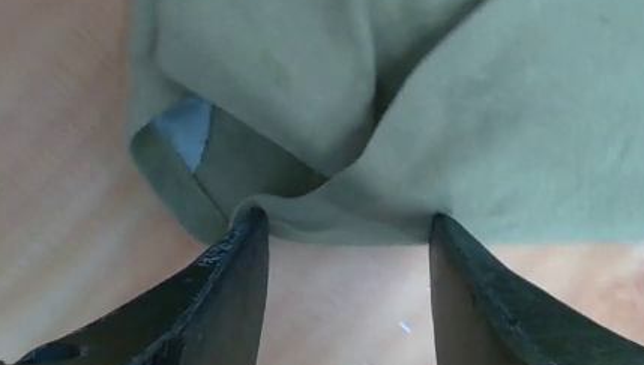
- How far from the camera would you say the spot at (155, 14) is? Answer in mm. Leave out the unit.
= 133
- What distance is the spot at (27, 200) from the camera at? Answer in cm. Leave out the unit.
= 14.4
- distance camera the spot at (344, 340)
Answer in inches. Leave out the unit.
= 6.7
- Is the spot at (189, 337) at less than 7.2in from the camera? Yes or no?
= yes
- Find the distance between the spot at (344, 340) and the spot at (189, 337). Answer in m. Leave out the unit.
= 0.094
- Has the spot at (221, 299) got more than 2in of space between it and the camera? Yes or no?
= yes
